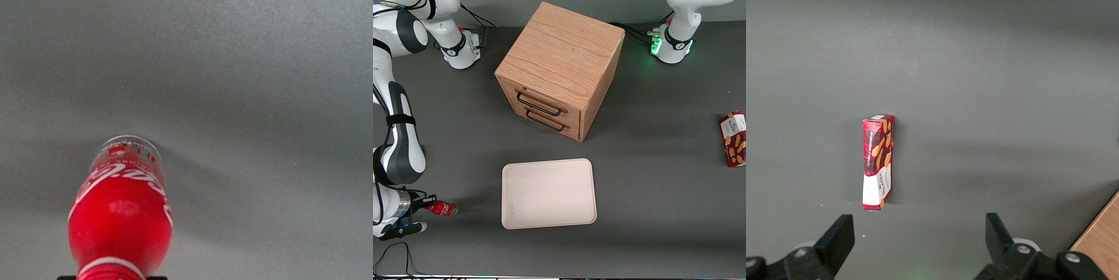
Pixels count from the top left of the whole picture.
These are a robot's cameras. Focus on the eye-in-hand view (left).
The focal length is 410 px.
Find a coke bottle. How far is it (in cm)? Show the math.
Location: (119, 213)
Opposite edges: (70, 249), (167, 250)
Span in pixels = √((167 - 70)² + (250 - 249)²) = 97 px
Physical span ≈ 4.2 cm
Depth = focal length · physical span / span in pixels = 410 · 4.2 / 97 = 17.8 cm
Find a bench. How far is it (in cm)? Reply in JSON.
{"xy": [265, 64], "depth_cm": 28.5}
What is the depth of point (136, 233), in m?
0.16
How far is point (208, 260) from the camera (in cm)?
32.1
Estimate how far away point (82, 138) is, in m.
0.30
